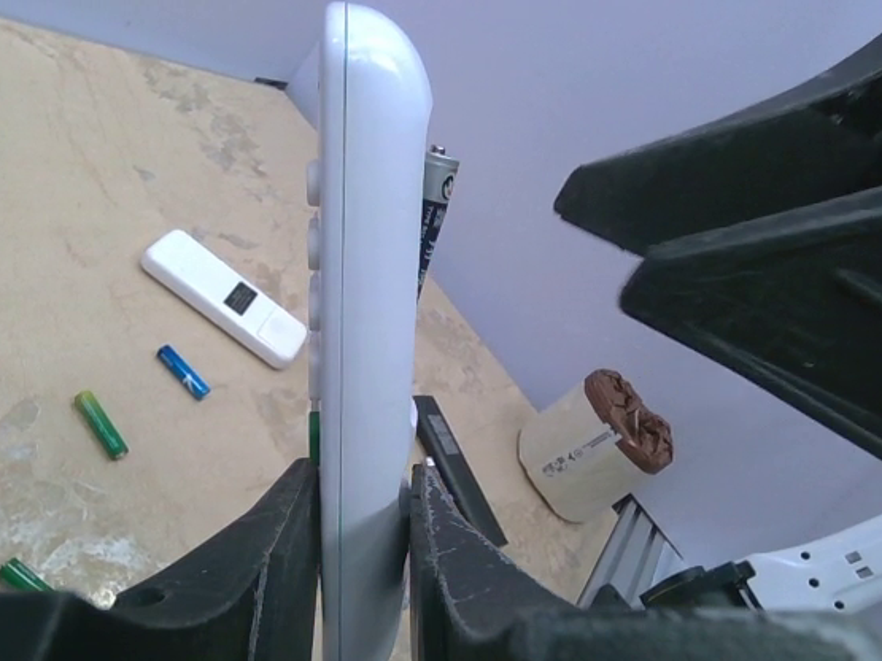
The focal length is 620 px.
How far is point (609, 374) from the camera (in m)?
0.641
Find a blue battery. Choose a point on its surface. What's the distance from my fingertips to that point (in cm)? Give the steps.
Where the fingertips would meet: at (365, 482), depth ≈ 14.8 cm
Blue battery: at (181, 372), depth ≈ 41.2 cm
Ahead = object depth − fingertip depth = 41.2 − 14.8 = 26.4 cm
Right of the fingertips ≈ -13.7 cm
Down from the fingertips ≈ -2.9 cm
Total distance = √(ahead² + right² + down²) = √(26.4² + (-13.7)² + (-2.9)²) = 29.9 cm
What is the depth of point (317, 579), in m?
0.137
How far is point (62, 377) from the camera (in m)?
0.358
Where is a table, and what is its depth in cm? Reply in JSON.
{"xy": [8, 232], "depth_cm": 39.5}
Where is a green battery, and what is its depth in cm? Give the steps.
Pixel: (102, 423)
Edges: (79, 392), (122, 457)
Apparent size = √((122 − 79)² + (457 − 392)²) = 78 px
Physical size ≈ 4.5 cm
Distance = focal length × physical size ÷ apparent size = 620 × 4.5 ÷ 78 = 35.8 cm
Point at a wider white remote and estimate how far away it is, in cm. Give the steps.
Pixel: (223, 297)
Edges: (154, 243), (298, 353)
Apparent size = √((298 − 154)² + (353 − 243)²) = 181 px
Physical size ≈ 13.3 cm
Distance = focal length × physical size ÷ apparent size = 620 × 13.3 ÷ 181 = 45.6 cm
